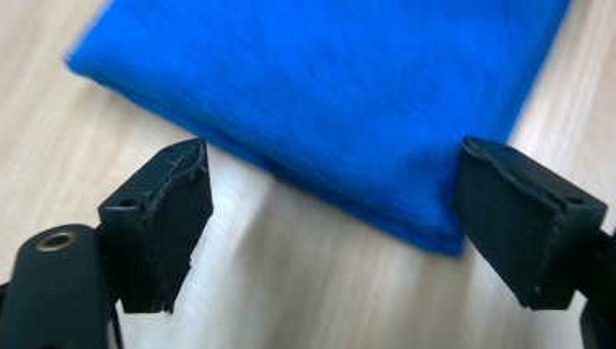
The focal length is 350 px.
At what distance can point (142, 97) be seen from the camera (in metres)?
0.135

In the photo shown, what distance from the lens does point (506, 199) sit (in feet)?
0.255

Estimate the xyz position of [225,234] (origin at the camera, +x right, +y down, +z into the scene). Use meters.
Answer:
(-0.027, 0.019, 0.116)

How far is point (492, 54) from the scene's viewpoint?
122 millimetres

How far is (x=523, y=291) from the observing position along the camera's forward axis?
0.248 ft

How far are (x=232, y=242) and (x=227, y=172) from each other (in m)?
0.025

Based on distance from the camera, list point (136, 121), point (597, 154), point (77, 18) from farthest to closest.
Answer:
1. point (77, 18)
2. point (136, 121)
3. point (597, 154)

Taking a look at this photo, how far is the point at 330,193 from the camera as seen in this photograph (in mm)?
115

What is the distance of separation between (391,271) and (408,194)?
0.077 ft

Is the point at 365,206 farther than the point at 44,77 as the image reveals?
No

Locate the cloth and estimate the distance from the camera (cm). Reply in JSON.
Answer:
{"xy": [347, 79], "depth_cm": 12.5}

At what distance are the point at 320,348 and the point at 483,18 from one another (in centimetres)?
12.5

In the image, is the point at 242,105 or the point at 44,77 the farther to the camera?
the point at 44,77

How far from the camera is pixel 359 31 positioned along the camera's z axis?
0.432ft

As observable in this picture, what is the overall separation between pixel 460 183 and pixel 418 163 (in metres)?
0.012

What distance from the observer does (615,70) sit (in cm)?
11.8

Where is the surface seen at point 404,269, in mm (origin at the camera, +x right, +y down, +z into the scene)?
(29, 28, 106)

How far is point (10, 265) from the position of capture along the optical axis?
0.122m
